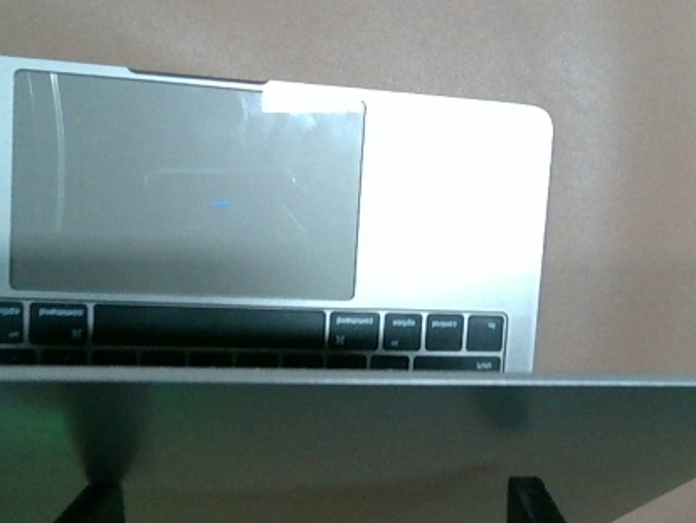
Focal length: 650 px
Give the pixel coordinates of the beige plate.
I don't see the beige plate anywhere in the frame.

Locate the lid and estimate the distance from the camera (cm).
x=323, y=470, 16 centimeters

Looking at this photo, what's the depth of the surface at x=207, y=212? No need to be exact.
26 centimeters.

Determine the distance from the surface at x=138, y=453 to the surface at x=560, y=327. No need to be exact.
22 centimeters.

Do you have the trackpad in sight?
Yes.

